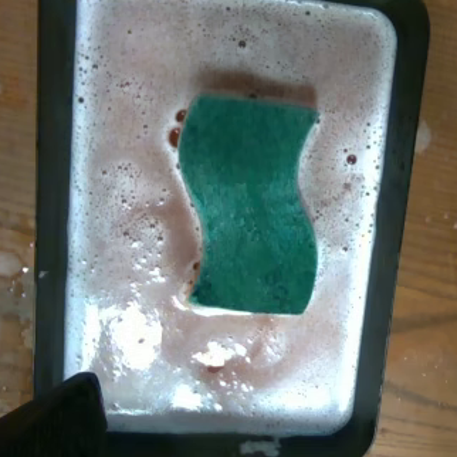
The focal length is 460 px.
Comparing the black tray @ (135,450) with the green sponge @ (244,134), the fingertips are nearer to the green sponge.
